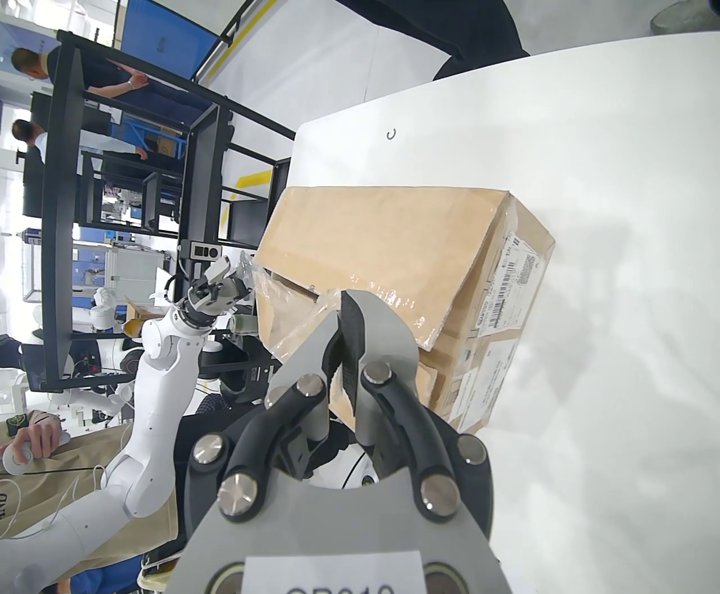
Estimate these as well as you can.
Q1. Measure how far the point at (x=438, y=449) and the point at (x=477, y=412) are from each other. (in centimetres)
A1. Approximately 26.9 cm.

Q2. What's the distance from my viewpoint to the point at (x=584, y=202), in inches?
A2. Roughly 10.3 in.

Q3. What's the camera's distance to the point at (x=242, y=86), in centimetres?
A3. 248.1 cm or so.

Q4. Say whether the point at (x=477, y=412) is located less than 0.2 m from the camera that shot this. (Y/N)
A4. N

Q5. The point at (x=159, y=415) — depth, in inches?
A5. Maybe 18.9 in.

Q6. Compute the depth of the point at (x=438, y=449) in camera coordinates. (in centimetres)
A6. That's 6.5 cm.

